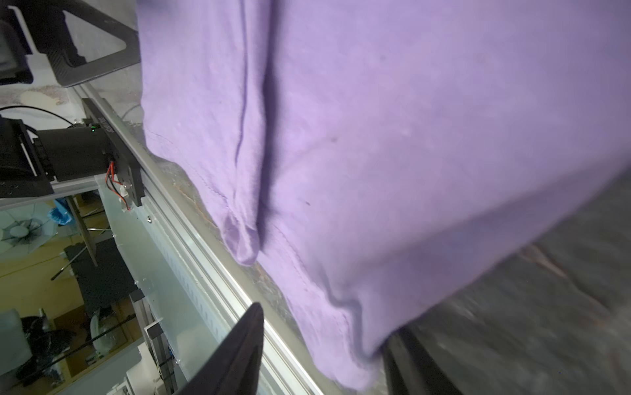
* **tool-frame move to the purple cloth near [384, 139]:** right: 0.7 inches, then up: 2.9 inches, then back: 0.1 inches
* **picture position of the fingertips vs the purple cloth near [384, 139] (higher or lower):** lower
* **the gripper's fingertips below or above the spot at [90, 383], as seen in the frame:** above
